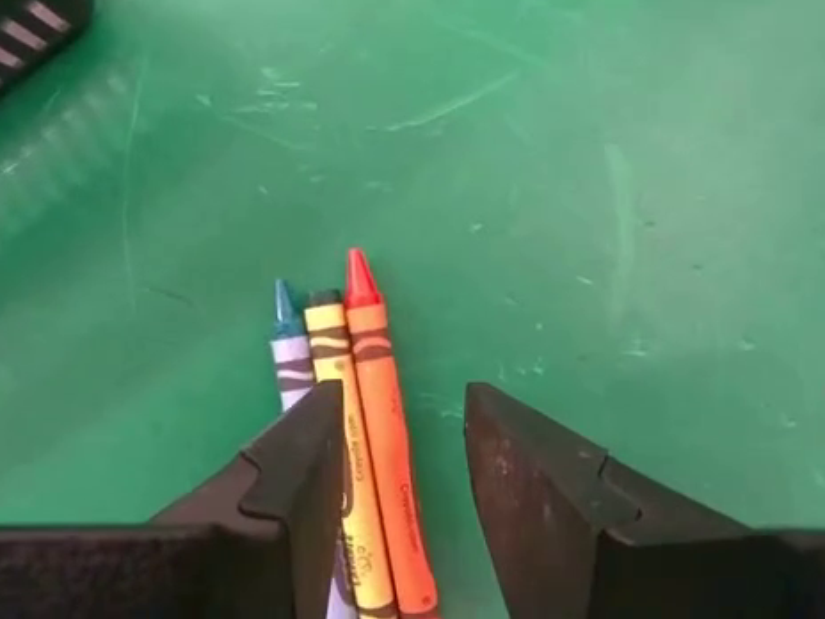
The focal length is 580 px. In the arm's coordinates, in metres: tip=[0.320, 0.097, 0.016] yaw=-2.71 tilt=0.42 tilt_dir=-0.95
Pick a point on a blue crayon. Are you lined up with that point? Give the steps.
Blue crayon: pixel (290, 337)
Spot straight below the gripper: (406, 398)
Offset right in the picture ≈ -0.025 m
Offset up in the picture ≈ 0.014 m
Picture right, in the arm's axes = (cos(yaw), sin(yaw)) = (cos(-2.71), sin(-2.71)) = (-0.908, -0.418)
Picture up, in the arm's axes = (-sin(yaw), cos(yaw)) = (0.418, -0.908)
Move = offset right * picture right + offset up * picture up = -0.025 * (-0.908, -0.418) + 0.014 * (0.418, -0.908) = (0.029, -0.002) m
Goal = tip + move = (0.320, 0.097) + (0.029, -0.002) = (0.349, 0.095) m
Length of the move = sqrt(0.029^2 + (-0.002)^2) = 0.029 m
Lined up (within 0.02 m)? 0.029 >= 0.02, so no
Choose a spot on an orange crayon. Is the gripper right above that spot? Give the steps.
Orange crayon: pixel (381, 399)
Spot straight below the gripper: (406, 398)
Offset right in the picture ≈ -0.005 m
Offset up in the picture ≈ 0.000 m
Picture right, in the arm's axes = (cos(yaw), sin(yaw)) = (cos(-2.71), sin(-2.71)) = (-0.908, -0.418)
Picture up, in the arm's axes = (-sin(yaw), cos(yaw)) = (0.418, -0.908)
Move = offset right * picture right + offset up * picture up = -0.005 * (-0.908, -0.418) + 0.000 * (0.418, -0.908) = (0.005, 0.002) m
Goal = tip + move = (0.320, 0.097) + (0.005, 0.002) = (0.325, 0.099) m
Length of the move = sqrt(0.005^2 + 0.002^2) = 0.005 m
Lined up (within 0.02 m)? 0.005 < 0.02, so yes
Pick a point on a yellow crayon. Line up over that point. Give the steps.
Yellow crayon: pixel (333, 344)
Spot straight below the gripper: (406, 398)
Offset right in the picture ≈ -0.016 m
Offset up in the picture ≈ 0.012 m
Picture right, in the arm's axes = (cos(yaw), sin(yaw)) = (cos(-2.71), sin(-2.71)) = (-0.908, -0.418)
Picture up, in the arm's axes = (-sin(yaw), cos(yaw)) = (0.418, -0.908)
Move = offset right * picture right + offset up * picture up = -0.016 * (-0.908, -0.418) + 0.012 * (0.418, -0.908) = (0.020, -0.004) m
Goal = tip + move = (0.320, 0.097) + (0.020, -0.004) = (0.340, 0.093) m
Length of the move = sqrt(0.020^2 + (-0.004)^2) = 0.02040 m
Lined up already (within 0.02 m)? 0.02040 >= 0.02, so no
